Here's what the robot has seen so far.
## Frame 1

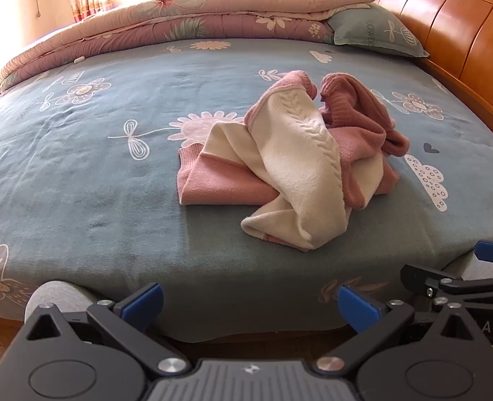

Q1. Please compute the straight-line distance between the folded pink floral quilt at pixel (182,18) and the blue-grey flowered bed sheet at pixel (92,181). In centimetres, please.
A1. 90.5cm

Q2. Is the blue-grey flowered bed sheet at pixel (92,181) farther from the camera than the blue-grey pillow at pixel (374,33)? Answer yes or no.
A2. no

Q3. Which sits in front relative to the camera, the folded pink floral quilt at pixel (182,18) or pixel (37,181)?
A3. pixel (37,181)

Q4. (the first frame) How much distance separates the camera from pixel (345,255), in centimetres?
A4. 30.0cm

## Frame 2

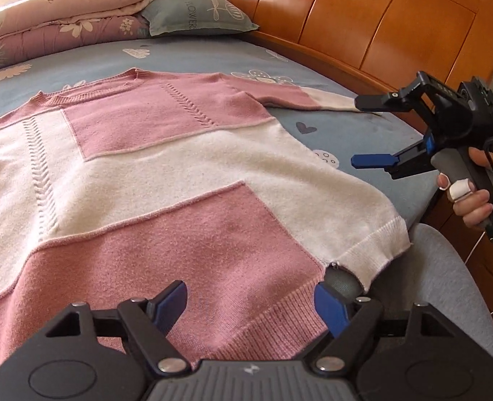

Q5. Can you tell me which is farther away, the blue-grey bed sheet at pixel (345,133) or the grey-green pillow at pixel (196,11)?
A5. the grey-green pillow

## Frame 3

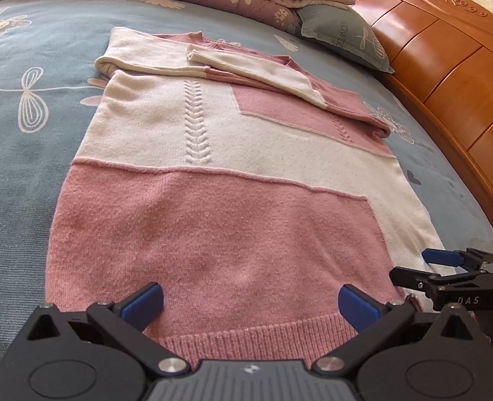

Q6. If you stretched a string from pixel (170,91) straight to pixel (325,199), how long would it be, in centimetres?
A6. 20.6cm

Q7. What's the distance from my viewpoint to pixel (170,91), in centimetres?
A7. 28.0cm

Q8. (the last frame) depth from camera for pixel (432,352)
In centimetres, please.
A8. 5.3cm

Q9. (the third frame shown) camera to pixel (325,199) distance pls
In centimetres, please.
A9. 25.7cm

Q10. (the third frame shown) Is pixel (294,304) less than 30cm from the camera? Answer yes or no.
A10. yes

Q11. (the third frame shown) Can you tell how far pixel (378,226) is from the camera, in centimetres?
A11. 27.4cm

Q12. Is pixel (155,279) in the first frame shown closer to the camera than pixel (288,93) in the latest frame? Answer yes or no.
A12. yes

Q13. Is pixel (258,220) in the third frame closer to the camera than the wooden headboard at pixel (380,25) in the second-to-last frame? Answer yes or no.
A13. yes

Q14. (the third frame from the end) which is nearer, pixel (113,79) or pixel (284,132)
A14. pixel (284,132)

